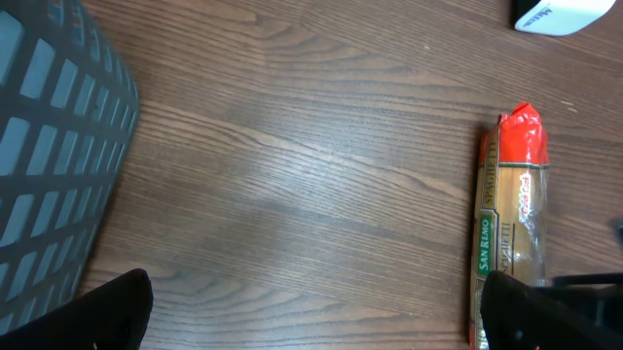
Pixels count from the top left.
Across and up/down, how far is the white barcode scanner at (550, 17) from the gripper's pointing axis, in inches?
Move the gripper 11.0in to the right and 3.1in up.

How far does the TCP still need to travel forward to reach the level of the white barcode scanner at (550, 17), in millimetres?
Around 342mm forward.

